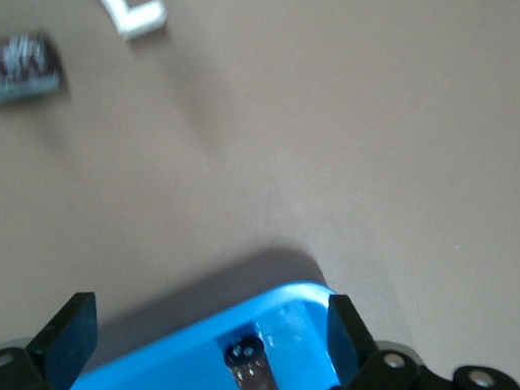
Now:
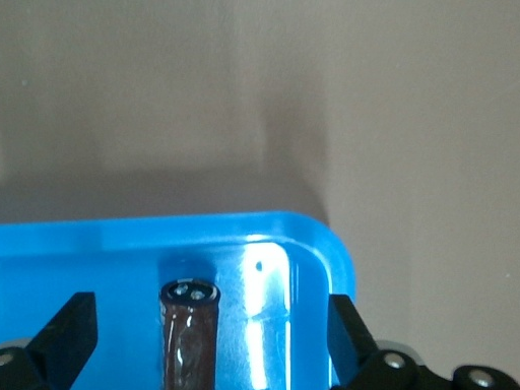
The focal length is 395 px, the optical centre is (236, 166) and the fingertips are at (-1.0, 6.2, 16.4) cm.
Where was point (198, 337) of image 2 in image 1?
[261, 379]
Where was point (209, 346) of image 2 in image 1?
[270, 381]
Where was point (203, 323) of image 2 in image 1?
[260, 368]
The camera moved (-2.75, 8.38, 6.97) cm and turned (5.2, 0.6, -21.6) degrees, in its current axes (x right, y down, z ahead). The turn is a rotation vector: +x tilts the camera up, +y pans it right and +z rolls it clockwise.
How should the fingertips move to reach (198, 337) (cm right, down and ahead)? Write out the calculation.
In image 1: (261, 379)
Lens distortion: small
With the camera's turn undone = (261, 379) rotated by (-5.2, -0.6, 21.6) degrees = (167, 420)
Shift in y = 420 - 337 = 83 px
Pixels from centre = 420 - 166 = 254 px
Depth = (focal length * move down - pixels from centre * move ahead) / shift = (395 * 8.38 - 254 * 6.97) / 83 = (3310.1 - 1770.38) / 83 = 1539.72 / 83 = 18.6 cm
Right of the camera = (x - centre x) * depth / focal length = (198 - 236) * 18.6 / 395 = -1.8 cm
Down from the camera = (y - centre y) * depth / focal length = (337 - 166) * 18.6 / 395 = 8.1 cm
Offset = (right, down, depth) - fingertips = (-1.8, 8.1, 18.6) - (-1.0, 6.2, 16.4) = (-0.8, 1.9, 2.2) cm
Is that point where the fingertips would close? no
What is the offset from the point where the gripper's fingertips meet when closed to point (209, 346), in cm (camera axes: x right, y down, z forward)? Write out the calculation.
In image 1: (270, 381)
Lens distortion: small
With the camera's turn undone = (270, 381) rotated by (-5.2, -0.6, 21.6) degrees = (175, 426)
Shift in y = 426 - 346 = 80 px
Pixels from centre = 426 - 166 = 260 px
Depth = (focal length * move down - pixels from centre * move ahead) / shift = (395 * 8.38 - 260 * 6.97) / 80 = (3310.1 - 1812.2) / 80 = 1497.9 / 80 = 18.7 cm
Right of the camera = (x - centre x) * depth / focal length = (209 - 236) * 18.7 / 395 = -1.3 cm
Down from the camera = (y - centre y) * depth / focal length = (346 - 166) * 18.7 / 395 = 8.5 cm
Offset = (right, down, depth) - fingertips = (-1.3, 8.5, 18.7) - (-1.0, 6.2, 16.4) = (-0.3, 2.3, 2.3) cm
Is that point where the fingertips would close? no
